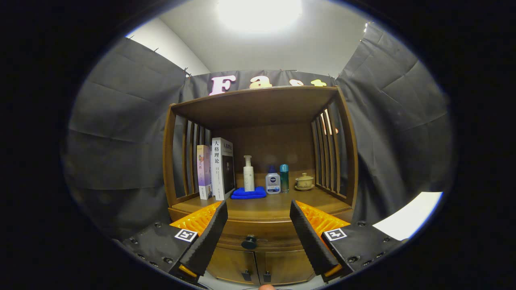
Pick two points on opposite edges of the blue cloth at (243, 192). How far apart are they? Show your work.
True size ~ 12.4 cm
Edges: (232, 194), (265, 191)
Size in the image = sqrt((265 - 232)**2 + (194 - 191)**2) = 33 px
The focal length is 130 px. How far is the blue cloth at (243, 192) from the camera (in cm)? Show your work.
Distance = focal length * true size / size in the image = 130 * 12.4 / 33 = 48.8 cm
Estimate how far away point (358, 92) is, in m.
0.969
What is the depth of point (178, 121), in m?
0.935
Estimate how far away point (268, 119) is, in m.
0.566
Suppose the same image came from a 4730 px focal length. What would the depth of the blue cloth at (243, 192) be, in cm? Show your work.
Distance = focal length * true size / size in the image = 4730 * 12.4 / 33 = 1777.3 cm
